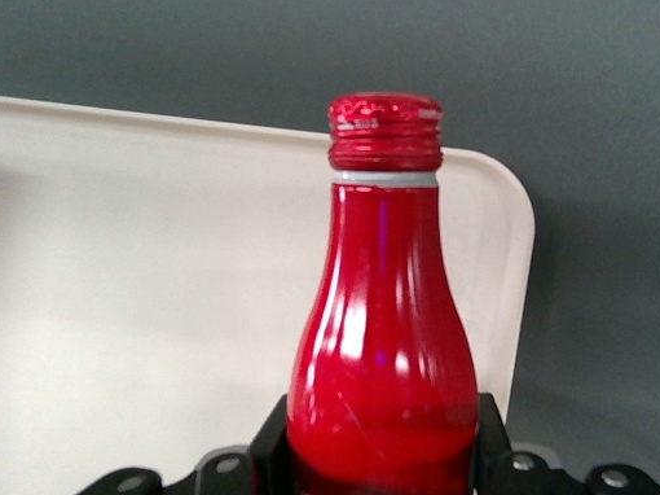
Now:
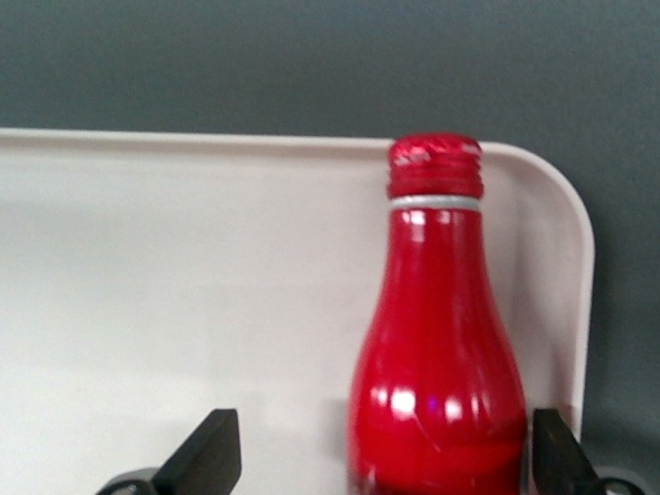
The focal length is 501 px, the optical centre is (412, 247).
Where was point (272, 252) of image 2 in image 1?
[296, 227]
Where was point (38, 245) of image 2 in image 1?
[96, 207]
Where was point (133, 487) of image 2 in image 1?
on the gripper
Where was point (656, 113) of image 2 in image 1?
[605, 142]
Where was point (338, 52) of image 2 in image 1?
[360, 69]
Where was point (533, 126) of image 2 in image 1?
[511, 143]
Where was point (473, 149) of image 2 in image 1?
moved
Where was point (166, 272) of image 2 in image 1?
[207, 238]
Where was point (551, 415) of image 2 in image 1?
on the gripper
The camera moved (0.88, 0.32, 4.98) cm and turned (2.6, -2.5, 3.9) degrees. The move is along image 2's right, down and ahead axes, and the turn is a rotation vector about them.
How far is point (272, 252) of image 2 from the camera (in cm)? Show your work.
In image 1: (296, 227)
Lens distortion: small
Without the rotation = (296, 227) rotated by (-2.6, 2.5, -3.9) degrees = (319, 257)
Disparity in x = 319 - 272 = 47 px
Pixels from centre = 319 - 412 = -93 px
Depth = (focal length * move right - pixels from centre * move ahead) / disparity = (501 * 0.88 - (-93) * 4.98) / 47 = (440.88 - (-463.14)) / 47 = 904.02 / 47 = 19.2 cm
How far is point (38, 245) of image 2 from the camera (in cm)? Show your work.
In image 1: (96, 207)
Lens distortion: small
Without the rotation = (96, 207) rotated by (-2.6, 2.5, -3.9) degrees = (125, 251)
Disparity in x = 125 - 38 = 87 px
Pixels from centre = 125 - 412 = -287 px
Depth = (focal length * move right - pixels from centre * move ahead) / disparity = (501 * 0.88 - (-287) * 4.98) / 87 = (440.88 - (-1429.26)) / 87 = 1870.14 / 87 = 21.5 cm
